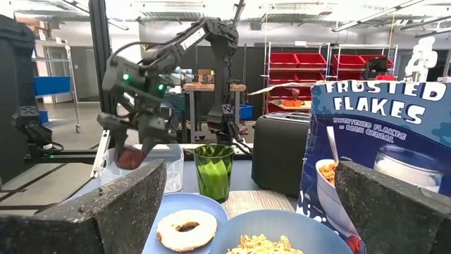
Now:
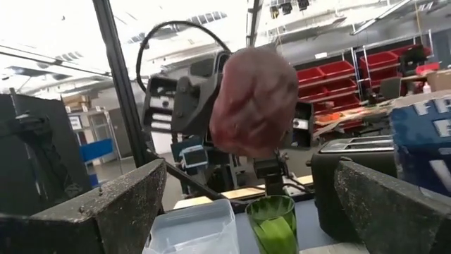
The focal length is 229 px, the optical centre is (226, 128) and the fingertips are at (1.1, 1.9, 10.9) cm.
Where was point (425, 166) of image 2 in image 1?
[323, 130]
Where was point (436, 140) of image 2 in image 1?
[332, 111]
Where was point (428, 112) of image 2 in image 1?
[332, 91]
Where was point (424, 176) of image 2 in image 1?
[321, 137]
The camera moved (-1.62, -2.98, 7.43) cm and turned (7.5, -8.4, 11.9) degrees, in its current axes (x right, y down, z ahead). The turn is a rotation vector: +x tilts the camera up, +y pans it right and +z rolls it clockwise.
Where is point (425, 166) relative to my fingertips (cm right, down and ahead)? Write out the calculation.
Same point in image 1: (323, 130)
Lens distortion: small
Without the rotation = (323, 130) rotated by (-7.5, 8.4, -11.9) degrees = (367, 136)
Disparity in x = 367 - 425 = -58 px
Pixels from centre = 367 - 226 = 141 px
Depth = (focal length * move right - pixels from centre * move ahead) / disparity = (229 * (-1.62) - 141 * 7.43) / (-58) = (-370.98 - 1047.63) / (-58) = -1418.61 / (-58) = 24.5 cm
Right of the camera ~ 21.6 cm
Down from the camera ~ 4.2 cm
Offset = (right, down, depth) - fingertips = (21.6, 4.2, 24.5) - (1.1, 1.9, 10.9) = (20.5, 2.3, 13.6) cm
Would closing now pinch that exact spot? no
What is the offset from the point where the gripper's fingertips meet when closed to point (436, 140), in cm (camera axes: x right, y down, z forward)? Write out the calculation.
Same point in image 1: (332, 111)
Lens distortion: small
Without the rotation = (332, 111) rotated by (-7.5, 8.4, -11.9) degrees = (372, 114)
Disparity in x = 372 - 436 = -64 px
Pixels from centre = 372 - 226 = 146 px
Depth = (focal length * move right - pixels from centre * move ahead) / disparity = (229 * (-1.62) - 146 * 7.43) / (-64) = (-370.98 - 1084.78) / (-64) = -1455.76 / (-64) = 22.7 cm
Right of the camera ~ 21.1 cm
Down from the camera ~ 1.2 cm
Offset = (right, down, depth) - fingertips = (21.1, 1.2, 22.7) - (1.1, 1.9, 10.9) = (20.0, -0.7, 11.8) cm
Would closing now pinch that exact spot? no
